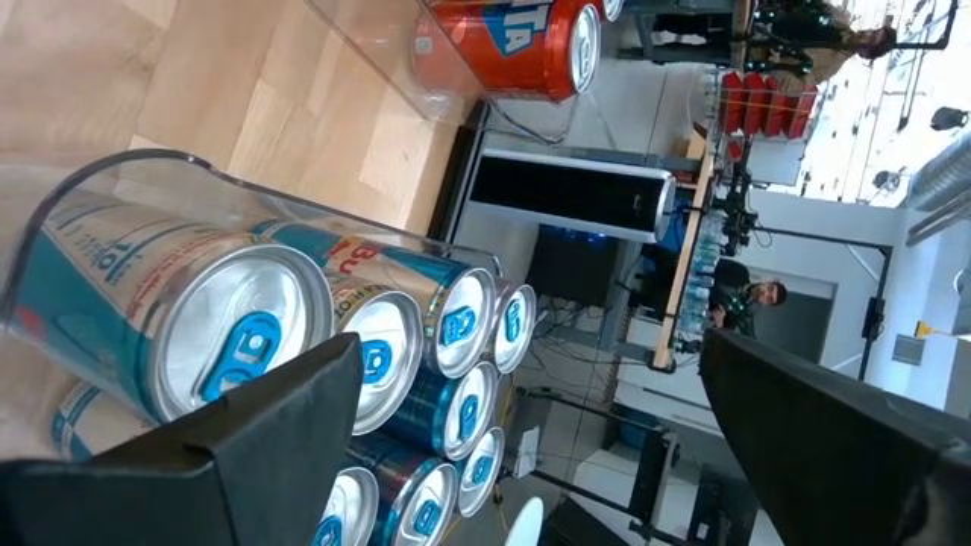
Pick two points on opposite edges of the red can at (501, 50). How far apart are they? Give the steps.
Physical size ≈ 12.4 cm
Opposite edges: (414, 50), (598, 50)
Apparent size = 598 - 414 = 184 px
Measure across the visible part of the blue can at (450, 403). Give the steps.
Physical size ≈ 4.9 cm
Opposite edges: (422, 446), (479, 362)
Apparent size = √((479 - 422)² + (446 - 362)²) = 102 px
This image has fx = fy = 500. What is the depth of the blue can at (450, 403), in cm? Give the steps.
Depth = focal length × physical size / apparent size = 500 × 4.9 / 102 = 24.0 cm
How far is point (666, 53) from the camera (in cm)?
351.5
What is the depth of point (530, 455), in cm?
313.0
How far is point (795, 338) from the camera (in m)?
3.558
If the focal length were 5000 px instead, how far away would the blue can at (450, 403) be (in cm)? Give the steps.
Depth = focal length × physical size / apparent size = 5000 × 4.9 / 102 = 240.2 cm
